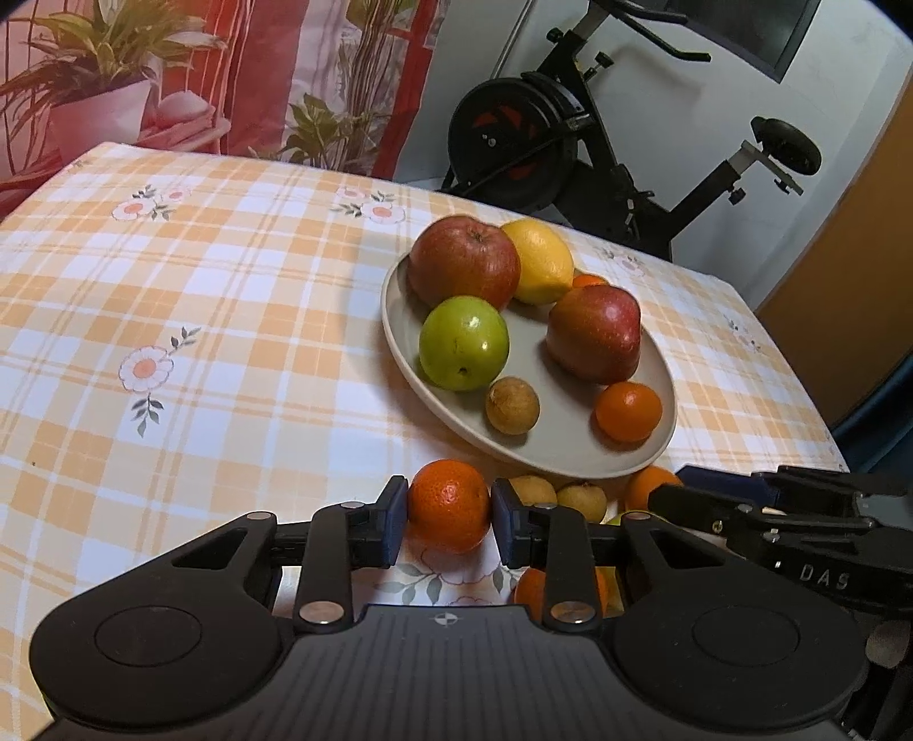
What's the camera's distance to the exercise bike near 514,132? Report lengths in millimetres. Roughly 1131 mm from the viewpoint.
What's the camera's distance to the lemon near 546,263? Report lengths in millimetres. Roughly 262 mm from the viewpoint.
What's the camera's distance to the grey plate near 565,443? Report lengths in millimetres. Roughly 227 mm from the viewpoint.
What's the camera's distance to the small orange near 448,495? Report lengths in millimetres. Roughly 143 mm from the viewpoint.
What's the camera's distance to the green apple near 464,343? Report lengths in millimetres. Roughly 199 mm from the viewpoint.
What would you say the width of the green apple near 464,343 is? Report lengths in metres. 0.04 m
